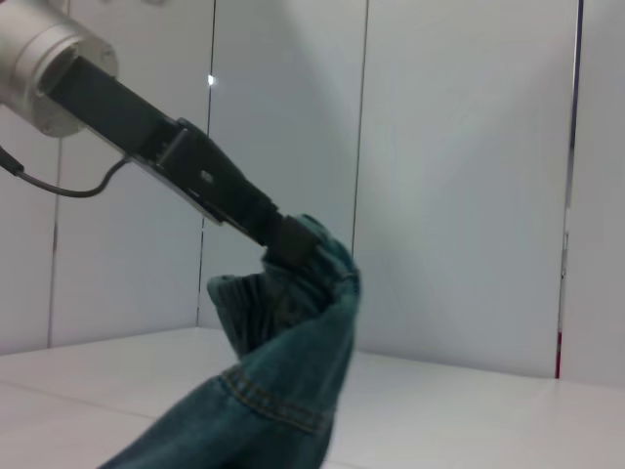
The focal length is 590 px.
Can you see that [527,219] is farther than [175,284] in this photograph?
No

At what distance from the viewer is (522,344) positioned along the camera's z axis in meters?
1.02

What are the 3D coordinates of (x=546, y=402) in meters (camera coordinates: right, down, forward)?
(0.329, 0.240, 0.864)

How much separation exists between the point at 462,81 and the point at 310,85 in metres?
0.31

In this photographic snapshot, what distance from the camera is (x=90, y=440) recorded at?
0.59 metres

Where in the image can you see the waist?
(327, 278)

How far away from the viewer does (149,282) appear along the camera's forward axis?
3.934 ft

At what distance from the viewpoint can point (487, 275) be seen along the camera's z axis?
1053 mm

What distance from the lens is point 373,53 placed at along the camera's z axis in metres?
1.17

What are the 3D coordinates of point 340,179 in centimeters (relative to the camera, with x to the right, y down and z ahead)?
(4.3, -11.4, 118.7)

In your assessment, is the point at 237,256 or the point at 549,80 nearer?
the point at 549,80

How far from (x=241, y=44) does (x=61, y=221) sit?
55.1 centimetres

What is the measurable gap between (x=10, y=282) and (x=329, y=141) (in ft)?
2.07

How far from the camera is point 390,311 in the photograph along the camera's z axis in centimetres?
113.0

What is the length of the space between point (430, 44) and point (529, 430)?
0.72 metres

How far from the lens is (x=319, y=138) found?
3.972 ft

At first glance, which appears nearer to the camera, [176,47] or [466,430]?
[466,430]

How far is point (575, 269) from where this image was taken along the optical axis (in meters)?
0.99
